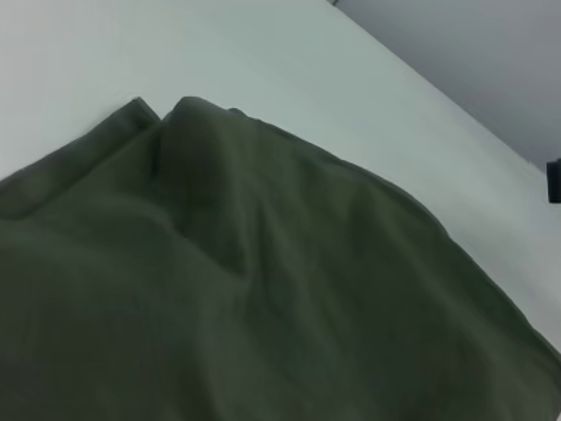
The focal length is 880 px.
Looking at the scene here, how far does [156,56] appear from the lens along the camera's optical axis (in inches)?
19.43

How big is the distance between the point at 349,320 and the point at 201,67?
222mm

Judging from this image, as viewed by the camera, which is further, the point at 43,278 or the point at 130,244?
the point at 130,244

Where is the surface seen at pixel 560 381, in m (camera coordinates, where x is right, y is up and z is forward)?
(0.128, -0.078, 0.420)

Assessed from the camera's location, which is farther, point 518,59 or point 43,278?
point 518,59

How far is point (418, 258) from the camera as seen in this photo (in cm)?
39.5

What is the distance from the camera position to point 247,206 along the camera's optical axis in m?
0.35

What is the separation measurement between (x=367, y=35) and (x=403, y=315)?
1.415ft

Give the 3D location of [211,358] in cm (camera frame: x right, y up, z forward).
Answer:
(-2.2, -4.7, 28.1)

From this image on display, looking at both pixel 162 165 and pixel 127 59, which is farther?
pixel 127 59

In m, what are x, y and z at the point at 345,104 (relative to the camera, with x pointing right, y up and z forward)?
(0.045, 0.073, 0.606)

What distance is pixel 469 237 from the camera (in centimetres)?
56.3

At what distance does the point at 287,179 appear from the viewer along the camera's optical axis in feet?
1.26

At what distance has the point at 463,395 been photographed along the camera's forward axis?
0.34 metres

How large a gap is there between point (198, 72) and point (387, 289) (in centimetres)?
20.0

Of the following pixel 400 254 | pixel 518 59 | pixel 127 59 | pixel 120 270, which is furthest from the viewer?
pixel 518 59

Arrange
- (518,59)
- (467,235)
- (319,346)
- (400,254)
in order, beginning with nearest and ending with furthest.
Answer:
(319,346) < (400,254) < (467,235) < (518,59)

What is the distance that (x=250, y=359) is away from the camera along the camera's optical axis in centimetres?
30.2

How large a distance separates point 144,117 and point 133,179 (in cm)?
6.5

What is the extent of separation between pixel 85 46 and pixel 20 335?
0.24 m

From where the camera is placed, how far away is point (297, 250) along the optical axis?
1.184 feet

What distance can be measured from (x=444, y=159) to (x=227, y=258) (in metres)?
0.35

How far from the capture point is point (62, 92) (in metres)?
0.41
